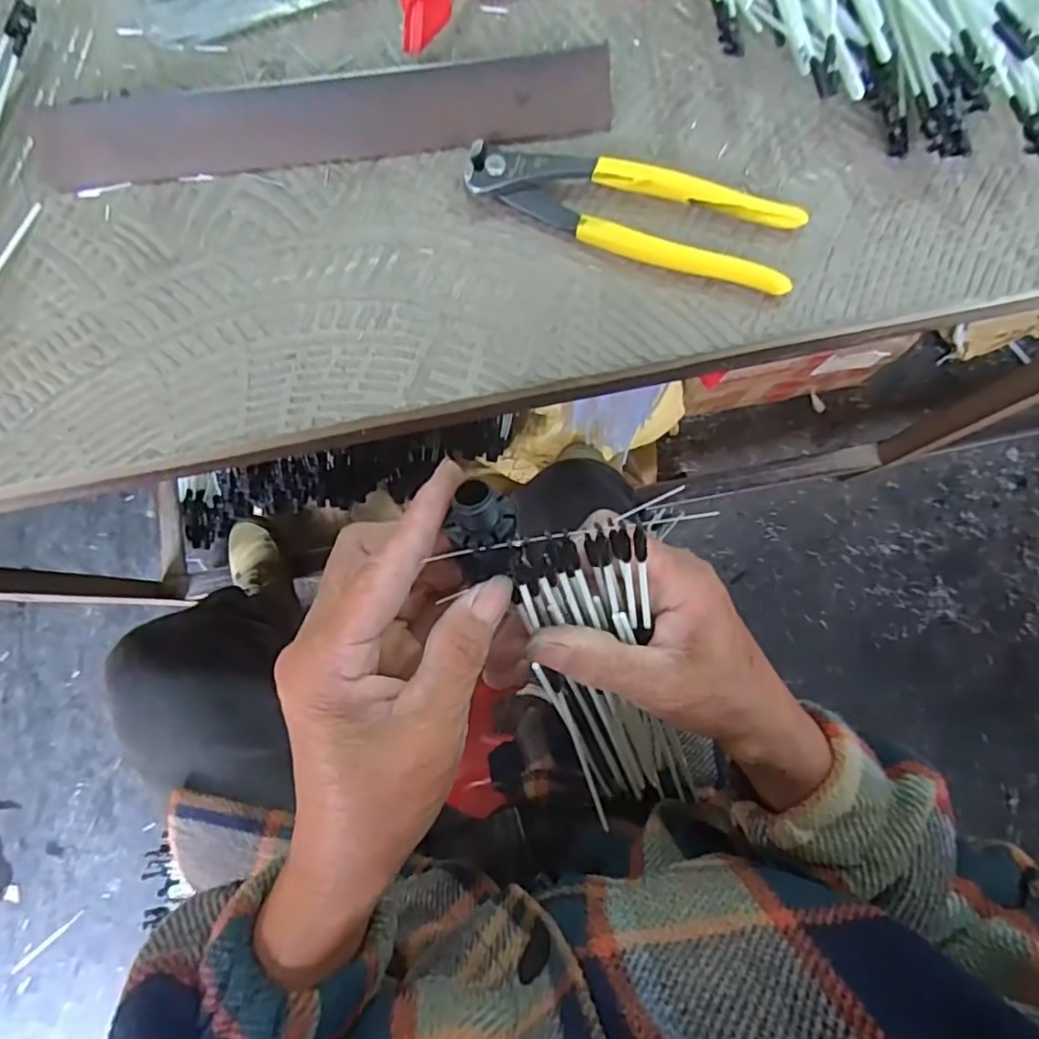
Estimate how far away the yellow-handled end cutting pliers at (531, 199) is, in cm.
31.1
